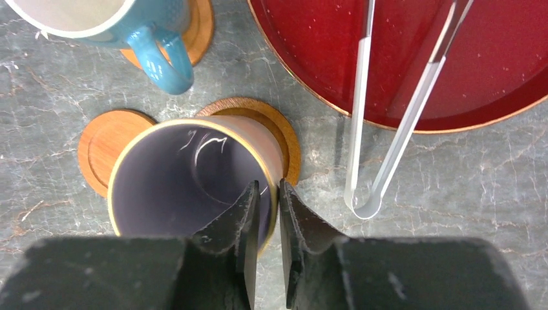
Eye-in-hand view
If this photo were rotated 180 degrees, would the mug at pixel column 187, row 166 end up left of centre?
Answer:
no
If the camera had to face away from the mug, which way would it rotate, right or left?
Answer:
right
